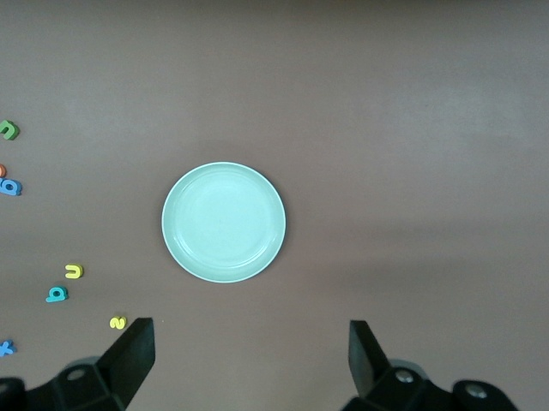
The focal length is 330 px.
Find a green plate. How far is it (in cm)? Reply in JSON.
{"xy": [224, 223], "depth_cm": 55.5}
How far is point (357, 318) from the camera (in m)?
0.589
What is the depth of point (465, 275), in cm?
58.6
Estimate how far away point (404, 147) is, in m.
0.554
